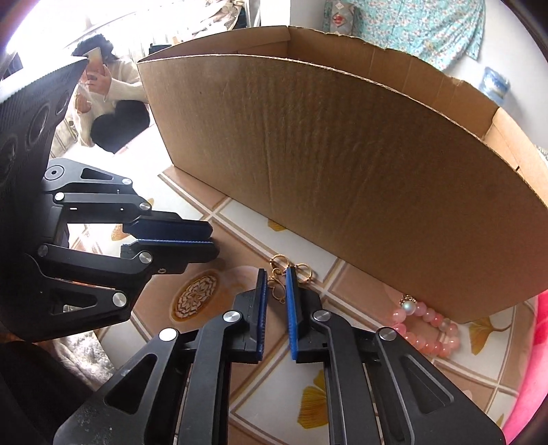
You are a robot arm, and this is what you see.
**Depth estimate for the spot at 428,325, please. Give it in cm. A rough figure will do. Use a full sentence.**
From the lens, the spot at 428,325 is about 10 cm away.

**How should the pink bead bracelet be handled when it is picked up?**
It should be lifted gently, without pulling on the beads, so that the strand does not break.

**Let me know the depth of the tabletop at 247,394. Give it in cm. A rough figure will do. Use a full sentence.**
The tabletop at 247,394 has a depth from the camera of 9 cm.

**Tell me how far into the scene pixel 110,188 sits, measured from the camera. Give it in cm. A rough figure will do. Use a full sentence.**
The distance between the lens and pixel 110,188 is 10 cm.

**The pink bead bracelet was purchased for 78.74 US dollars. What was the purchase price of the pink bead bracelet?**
78.74 US dollars

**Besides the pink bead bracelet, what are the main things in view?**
Brown box, tiled table, black gripper, small gold-coloured pieces

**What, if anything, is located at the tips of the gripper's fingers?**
Small gold-coloured pieces that resemble rings or earrings are at the fingertips.

